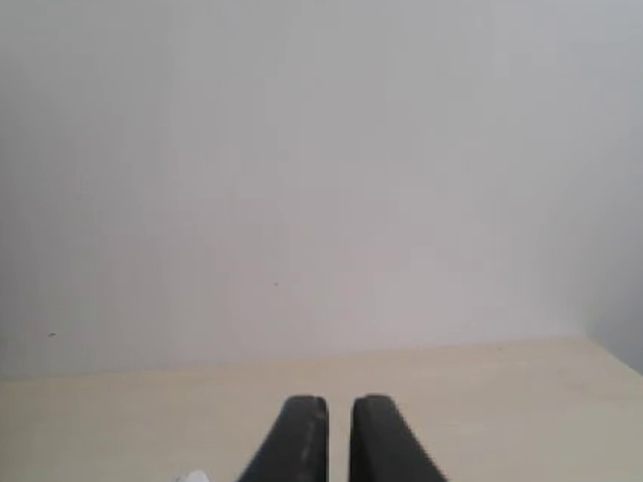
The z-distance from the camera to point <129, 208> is 26 inches.
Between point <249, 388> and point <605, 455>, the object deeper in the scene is point <249, 388>.
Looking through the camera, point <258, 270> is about 28 inches away.
